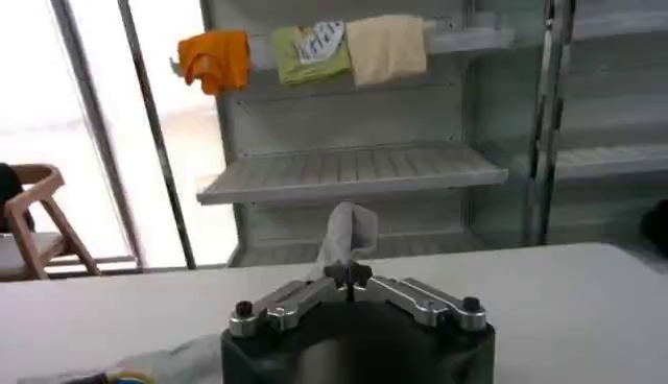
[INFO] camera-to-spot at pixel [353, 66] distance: 88 centimetres
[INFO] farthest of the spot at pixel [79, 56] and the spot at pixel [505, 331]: the spot at pixel [79, 56]
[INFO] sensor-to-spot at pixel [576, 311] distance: 35 centimetres
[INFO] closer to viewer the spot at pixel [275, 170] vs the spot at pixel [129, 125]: the spot at pixel [275, 170]
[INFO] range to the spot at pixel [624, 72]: 121 centimetres
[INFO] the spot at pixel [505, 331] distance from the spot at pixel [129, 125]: 174 centimetres
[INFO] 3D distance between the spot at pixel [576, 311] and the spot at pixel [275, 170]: 96 centimetres
